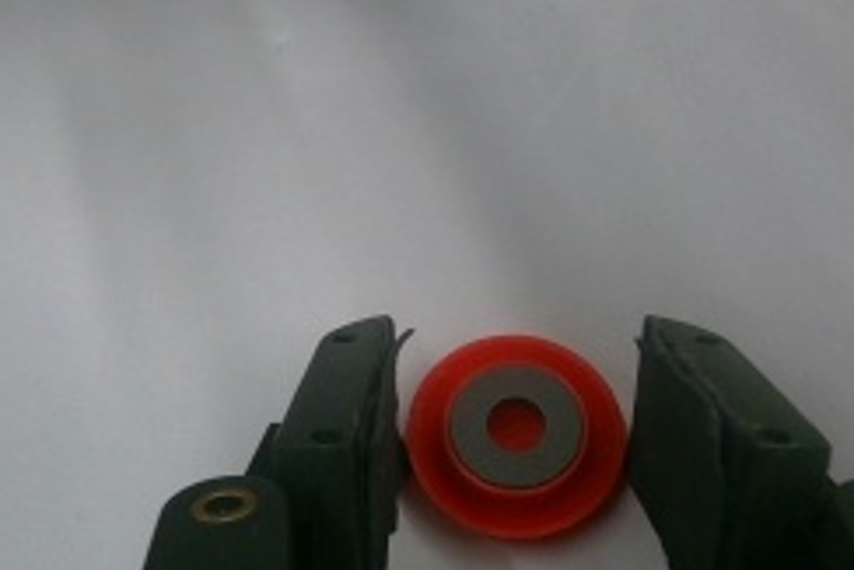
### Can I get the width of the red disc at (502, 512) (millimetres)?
26

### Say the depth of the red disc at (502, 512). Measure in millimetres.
100

